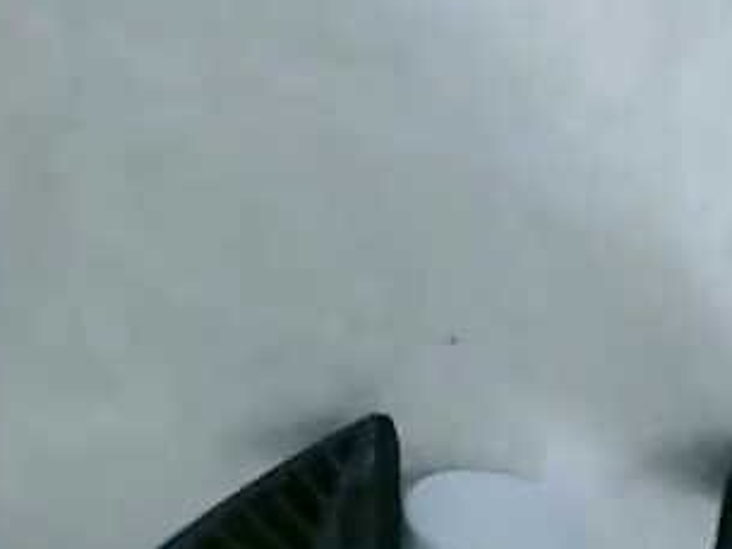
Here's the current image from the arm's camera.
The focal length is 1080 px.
Operator: Checking: how far is the point at (637, 296) from my camera right now?
Robot: Approximately 5.4 inches.
Operator: Guess how far the point at (344, 396) is from the lens.
Robot: The depth is 5.8 inches.
Operator: Kindly provide the distance between the point at (325, 142) and the point at (344, 396).
Robot: About 1.4 inches apart.
Operator: How far from the camera would you say the point at (181, 257) is?
Robot: About 5.6 inches from the camera.
